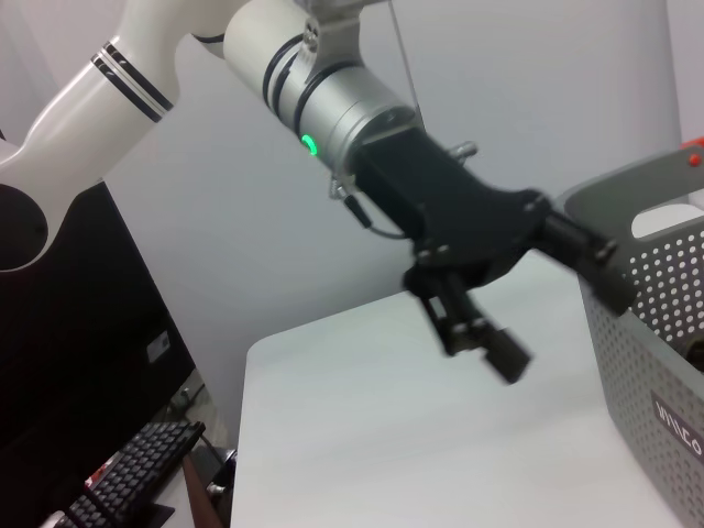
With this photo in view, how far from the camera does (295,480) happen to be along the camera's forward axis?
0.614m

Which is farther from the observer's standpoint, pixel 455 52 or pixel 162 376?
pixel 162 376

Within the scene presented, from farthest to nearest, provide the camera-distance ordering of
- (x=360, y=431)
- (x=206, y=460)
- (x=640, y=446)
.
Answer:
(x=206, y=460) > (x=360, y=431) > (x=640, y=446)

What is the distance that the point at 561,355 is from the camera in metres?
0.647

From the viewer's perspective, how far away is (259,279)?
92.5 centimetres

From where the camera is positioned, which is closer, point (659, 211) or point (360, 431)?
point (360, 431)

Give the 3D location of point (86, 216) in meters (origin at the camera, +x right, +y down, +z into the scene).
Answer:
(-0.363, -0.069, 0.896)

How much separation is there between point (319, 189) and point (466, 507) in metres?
0.478

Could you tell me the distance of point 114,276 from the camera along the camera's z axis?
3.110 ft

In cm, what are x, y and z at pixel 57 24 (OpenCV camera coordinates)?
(-35.1, -28.4, 78.4)

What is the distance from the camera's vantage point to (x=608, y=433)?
21.20 inches

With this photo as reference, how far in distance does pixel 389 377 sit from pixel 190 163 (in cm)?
38.1

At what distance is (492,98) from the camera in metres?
0.840

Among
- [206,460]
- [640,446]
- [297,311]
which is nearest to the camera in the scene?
[640,446]

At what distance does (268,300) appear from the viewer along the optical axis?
937 mm

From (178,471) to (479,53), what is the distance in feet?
2.508

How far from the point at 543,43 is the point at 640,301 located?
15.64 inches

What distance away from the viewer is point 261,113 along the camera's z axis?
0.830 meters

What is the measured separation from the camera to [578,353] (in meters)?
0.641

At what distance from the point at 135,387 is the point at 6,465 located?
0.215m

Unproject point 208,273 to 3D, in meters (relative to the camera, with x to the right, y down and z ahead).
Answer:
(-0.207, 0.007, 0.920)

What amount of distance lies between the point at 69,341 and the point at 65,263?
103mm

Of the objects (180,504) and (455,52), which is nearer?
(455,52)
